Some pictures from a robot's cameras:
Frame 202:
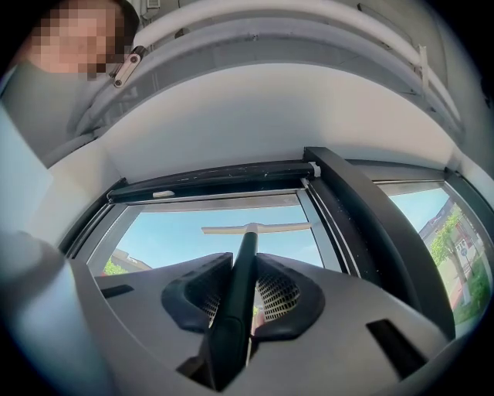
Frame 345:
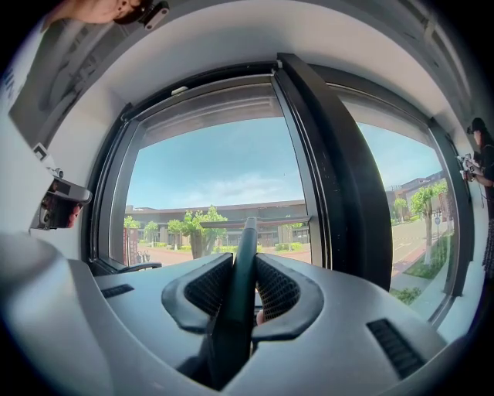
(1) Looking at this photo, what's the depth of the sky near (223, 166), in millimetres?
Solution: ~351 millimeters
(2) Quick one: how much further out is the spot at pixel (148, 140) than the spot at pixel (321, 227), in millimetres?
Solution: ~276 millimeters
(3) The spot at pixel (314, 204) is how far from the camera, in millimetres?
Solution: ~217 millimeters
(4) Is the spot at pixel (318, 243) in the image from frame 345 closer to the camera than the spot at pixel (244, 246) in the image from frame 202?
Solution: Nope
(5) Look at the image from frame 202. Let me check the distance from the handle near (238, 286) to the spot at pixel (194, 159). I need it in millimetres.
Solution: ~426 millimeters
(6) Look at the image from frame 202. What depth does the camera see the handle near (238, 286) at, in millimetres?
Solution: ~81 millimeters
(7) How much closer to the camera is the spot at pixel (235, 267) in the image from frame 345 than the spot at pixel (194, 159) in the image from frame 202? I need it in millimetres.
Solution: 308 millimeters
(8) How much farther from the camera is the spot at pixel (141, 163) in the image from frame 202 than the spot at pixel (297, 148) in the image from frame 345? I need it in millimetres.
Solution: 143 millimeters
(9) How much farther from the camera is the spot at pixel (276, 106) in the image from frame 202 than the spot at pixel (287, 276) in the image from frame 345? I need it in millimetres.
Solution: 219 millimeters
